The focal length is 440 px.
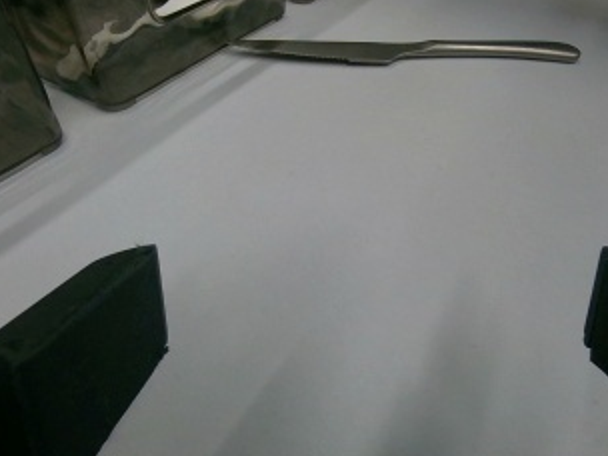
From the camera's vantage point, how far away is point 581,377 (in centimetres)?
13.8

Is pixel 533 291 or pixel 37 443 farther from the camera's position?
pixel 533 291

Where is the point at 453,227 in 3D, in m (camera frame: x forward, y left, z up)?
(0.179, -0.063, 0.000)

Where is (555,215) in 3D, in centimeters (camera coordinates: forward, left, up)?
(18.7, -11.3, 0.6)

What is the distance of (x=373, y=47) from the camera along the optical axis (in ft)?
0.868

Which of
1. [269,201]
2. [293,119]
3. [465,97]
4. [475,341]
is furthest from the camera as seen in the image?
[465,97]

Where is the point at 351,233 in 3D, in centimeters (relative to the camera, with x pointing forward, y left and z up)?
(17.4, -1.9, -0.2)

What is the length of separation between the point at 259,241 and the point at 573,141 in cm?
17.9

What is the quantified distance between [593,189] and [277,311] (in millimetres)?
164

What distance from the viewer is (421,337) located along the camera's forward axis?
0.477 ft

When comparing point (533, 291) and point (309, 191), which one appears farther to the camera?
point (309, 191)

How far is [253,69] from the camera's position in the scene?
25.0 cm

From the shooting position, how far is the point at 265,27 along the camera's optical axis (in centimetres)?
28.4

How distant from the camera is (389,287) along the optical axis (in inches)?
6.23

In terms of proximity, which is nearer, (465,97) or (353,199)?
(353,199)

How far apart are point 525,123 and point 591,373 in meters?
0.144

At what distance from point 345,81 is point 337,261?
12.7 centimetres

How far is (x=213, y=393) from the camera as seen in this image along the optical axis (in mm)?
131

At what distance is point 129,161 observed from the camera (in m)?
0.195

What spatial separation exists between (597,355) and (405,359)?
68 mm

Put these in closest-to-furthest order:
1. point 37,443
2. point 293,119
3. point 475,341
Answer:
point 37,443 < point 475,341 < point 293,119

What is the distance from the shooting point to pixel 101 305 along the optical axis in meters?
0.067

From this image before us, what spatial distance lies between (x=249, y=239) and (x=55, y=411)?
114mm
